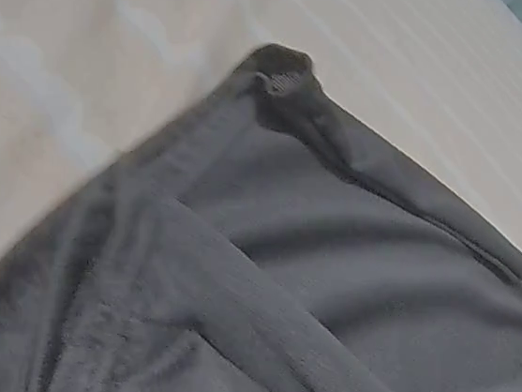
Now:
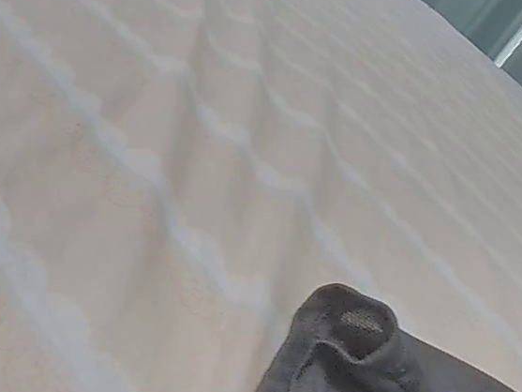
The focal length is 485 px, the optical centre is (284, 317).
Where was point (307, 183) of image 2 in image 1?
out of view
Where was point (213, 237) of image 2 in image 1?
[154, 15]
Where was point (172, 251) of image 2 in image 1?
[117, 19]
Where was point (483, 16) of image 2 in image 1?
out of view
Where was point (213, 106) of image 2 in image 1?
out of view
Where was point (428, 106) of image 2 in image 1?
out of view
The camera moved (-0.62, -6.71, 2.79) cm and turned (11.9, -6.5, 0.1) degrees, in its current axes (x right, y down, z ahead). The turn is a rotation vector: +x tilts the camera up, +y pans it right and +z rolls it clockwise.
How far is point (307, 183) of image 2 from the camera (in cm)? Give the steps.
In image 1: out of view, so can't triangulate
Depth ≈ 28.0 cm
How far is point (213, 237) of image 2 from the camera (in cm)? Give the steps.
In image 1: (154, 15)
Lens distortion: too large to triangulate
Depth ≈ 22.1 cm
